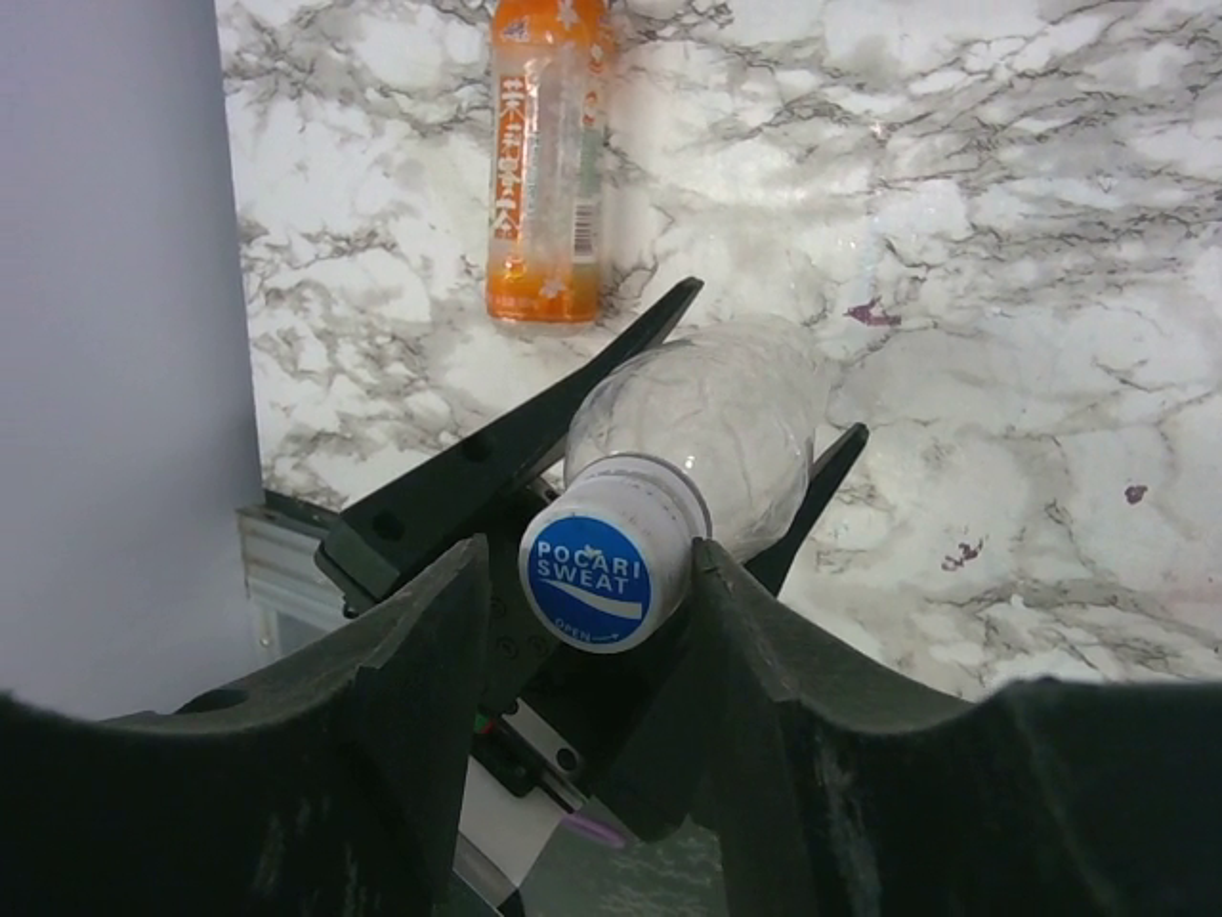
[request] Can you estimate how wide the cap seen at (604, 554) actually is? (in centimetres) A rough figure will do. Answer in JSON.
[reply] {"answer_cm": 3}
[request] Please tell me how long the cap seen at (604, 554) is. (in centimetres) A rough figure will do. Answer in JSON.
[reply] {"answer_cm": 4}
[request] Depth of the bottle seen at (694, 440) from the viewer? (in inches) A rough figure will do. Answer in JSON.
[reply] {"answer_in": 6}
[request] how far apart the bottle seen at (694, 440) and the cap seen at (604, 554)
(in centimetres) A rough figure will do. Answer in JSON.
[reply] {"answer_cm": 4}
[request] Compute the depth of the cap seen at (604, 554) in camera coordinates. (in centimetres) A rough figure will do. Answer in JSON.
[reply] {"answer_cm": 13}
